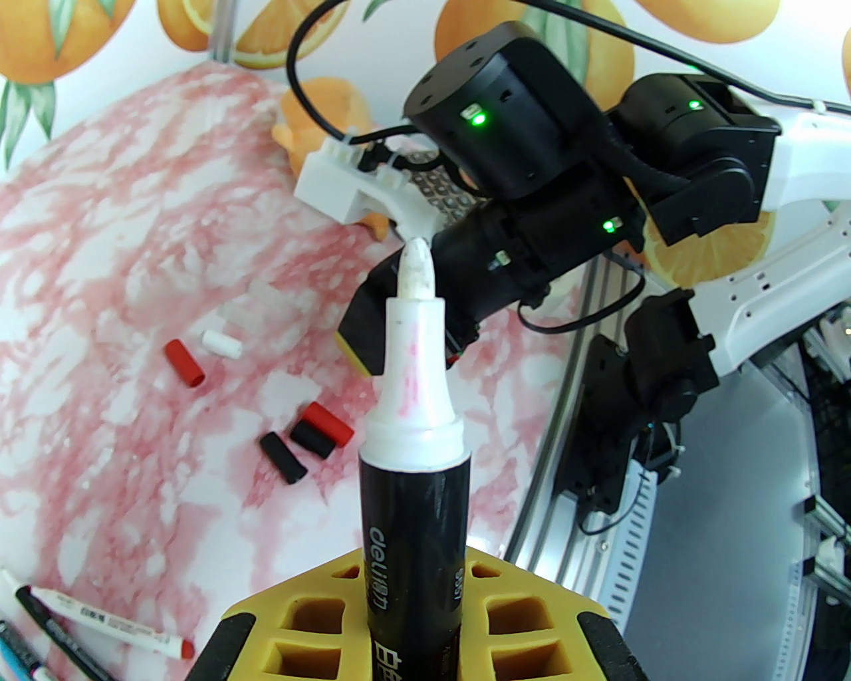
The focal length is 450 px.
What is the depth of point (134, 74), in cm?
48.3
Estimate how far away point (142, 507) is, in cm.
24.4
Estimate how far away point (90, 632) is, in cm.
17.7
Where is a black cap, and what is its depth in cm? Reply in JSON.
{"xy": [273, 445], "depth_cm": 29.1}
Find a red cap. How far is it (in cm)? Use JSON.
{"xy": [175, 351], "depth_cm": 30.2}
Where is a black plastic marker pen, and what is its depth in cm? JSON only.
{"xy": [415, 457], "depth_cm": 5.2}
